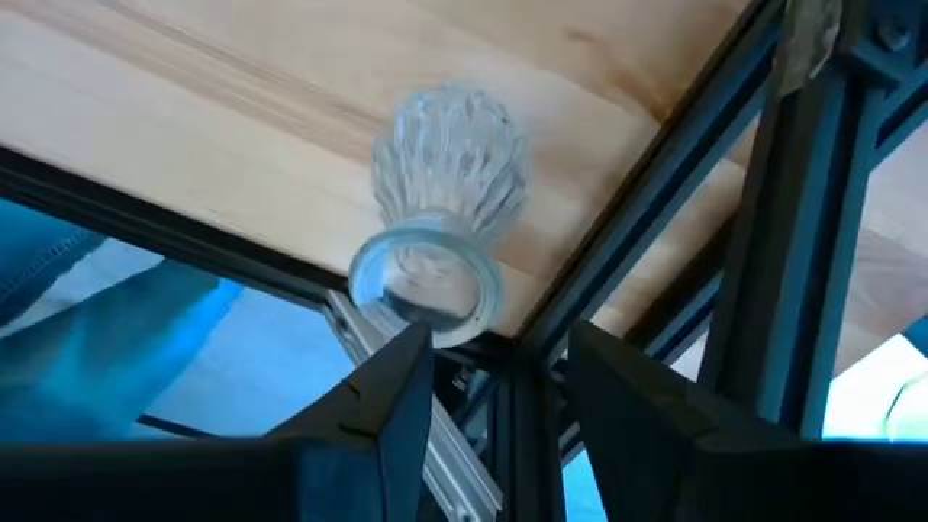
<question>teleop check: sideways distance from claw to the vase at x=450, y=168? Reply in plain English.</question>
<answer>The side offset from the fingertips to the vase at x=450, y=168 works out to 1.5 cm to the left.</answer>
<question>For this image, determine the depth of the vase at x=450, y=168. Reply in plain English.</question>
<answer>The depth of the vase at x=450, y=168 is 18.9 cm.</answer>
